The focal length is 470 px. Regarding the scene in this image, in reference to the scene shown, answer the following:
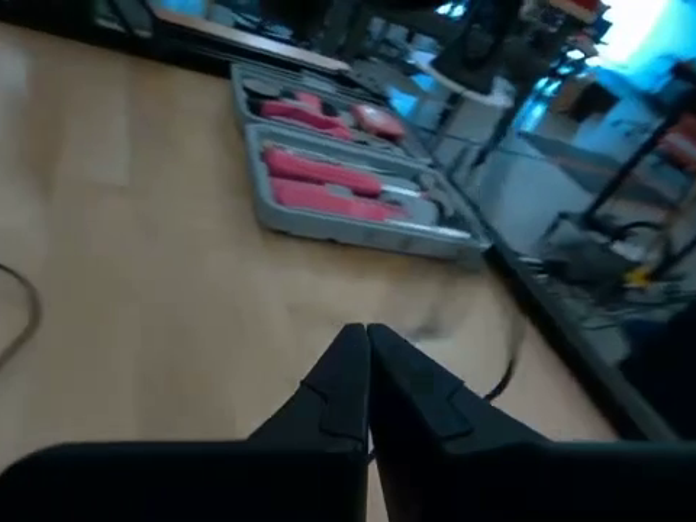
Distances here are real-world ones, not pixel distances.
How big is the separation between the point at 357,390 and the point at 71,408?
0.171 metres

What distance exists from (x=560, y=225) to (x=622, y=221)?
33.6 cm

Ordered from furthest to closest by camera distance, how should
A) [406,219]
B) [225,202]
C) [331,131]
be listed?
[331,131] → [406,219] → [225,202]

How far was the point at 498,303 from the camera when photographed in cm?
39.0

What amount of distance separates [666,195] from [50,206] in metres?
3.920

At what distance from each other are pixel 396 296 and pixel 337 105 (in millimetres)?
279

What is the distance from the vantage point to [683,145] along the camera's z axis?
2803mm

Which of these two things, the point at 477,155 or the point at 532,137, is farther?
the point at 532,137

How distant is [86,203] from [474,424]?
286 millimetres

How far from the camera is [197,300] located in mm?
261

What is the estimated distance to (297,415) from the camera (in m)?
0.063

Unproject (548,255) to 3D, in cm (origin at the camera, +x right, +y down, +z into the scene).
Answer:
(100.9, -2.5, 243.5)

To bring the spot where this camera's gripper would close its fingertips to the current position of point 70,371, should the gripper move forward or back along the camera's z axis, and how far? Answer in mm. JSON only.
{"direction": "forward", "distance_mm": 90}

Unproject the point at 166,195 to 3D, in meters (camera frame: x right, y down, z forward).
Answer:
(-0.126, -0.045, 0.317)

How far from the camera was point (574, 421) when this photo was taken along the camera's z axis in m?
0.319

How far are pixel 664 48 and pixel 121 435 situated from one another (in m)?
4.441

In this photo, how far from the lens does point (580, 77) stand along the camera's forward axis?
4.180m

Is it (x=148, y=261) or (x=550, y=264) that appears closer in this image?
(x=148, y=261)

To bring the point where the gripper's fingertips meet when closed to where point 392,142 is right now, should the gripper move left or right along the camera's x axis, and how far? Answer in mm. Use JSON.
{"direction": "right", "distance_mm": 42}

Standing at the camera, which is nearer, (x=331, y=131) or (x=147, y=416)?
(x=147, y=416)

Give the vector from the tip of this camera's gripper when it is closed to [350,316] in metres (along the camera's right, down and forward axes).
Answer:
(-0.003, 0.017, 0.194)

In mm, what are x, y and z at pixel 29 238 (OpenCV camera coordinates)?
(-172, -12, 242)

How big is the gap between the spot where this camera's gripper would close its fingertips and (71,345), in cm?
16.6

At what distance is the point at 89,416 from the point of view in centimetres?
18.9

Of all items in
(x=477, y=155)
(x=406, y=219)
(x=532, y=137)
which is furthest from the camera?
(x=532, y=137)

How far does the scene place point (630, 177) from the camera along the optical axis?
2730 millimetres

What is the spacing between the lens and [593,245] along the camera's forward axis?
8.542 ft
